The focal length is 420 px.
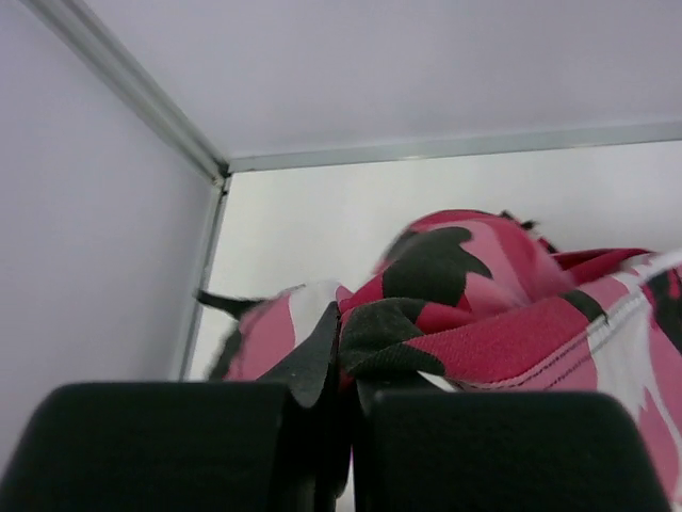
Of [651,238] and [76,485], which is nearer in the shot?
[76,485]

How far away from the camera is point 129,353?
0.47 metres

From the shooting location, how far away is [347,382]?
0.08 metres

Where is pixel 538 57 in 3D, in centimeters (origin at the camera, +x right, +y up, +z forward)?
(18.3, 19.2, 39.5)

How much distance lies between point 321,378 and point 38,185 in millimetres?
408

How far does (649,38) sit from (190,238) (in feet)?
1.82

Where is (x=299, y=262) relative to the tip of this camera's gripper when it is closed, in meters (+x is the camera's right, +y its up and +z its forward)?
(-0.054, 0.012, 0.349)

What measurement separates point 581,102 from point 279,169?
1.202 ft

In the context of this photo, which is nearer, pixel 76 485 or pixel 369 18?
pixel 76 485

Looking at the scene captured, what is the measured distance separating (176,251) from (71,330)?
6.84 inches

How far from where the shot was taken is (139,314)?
0.49 meters

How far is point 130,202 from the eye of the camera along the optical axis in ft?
1.56

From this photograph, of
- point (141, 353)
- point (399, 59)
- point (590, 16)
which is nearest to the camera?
point (590, 16)

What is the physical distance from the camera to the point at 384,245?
1.566 feet

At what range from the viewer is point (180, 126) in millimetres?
525

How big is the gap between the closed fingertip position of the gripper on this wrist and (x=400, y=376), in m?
0.07

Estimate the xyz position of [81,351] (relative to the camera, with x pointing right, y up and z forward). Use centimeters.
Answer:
(-26.6, -9.4, 41.4)

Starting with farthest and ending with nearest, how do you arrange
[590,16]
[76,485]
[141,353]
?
[141,353] → [590,16] → [76,485]

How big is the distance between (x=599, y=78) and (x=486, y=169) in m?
0.14

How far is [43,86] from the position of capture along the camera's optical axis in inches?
14.72

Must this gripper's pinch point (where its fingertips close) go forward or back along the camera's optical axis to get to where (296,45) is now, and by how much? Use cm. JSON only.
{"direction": "forward", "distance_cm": 25.9}

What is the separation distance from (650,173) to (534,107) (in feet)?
0.45

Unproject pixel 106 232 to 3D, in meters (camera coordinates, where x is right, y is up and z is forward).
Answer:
(-0.257, 0.027, 0.442)

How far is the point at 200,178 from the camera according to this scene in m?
0.60

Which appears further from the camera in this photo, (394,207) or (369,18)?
(394,207)

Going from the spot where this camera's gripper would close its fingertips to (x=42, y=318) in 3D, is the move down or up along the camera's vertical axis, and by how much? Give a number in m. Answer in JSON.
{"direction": "down", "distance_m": 0.037}

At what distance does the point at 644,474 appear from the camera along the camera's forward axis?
0.098 feet
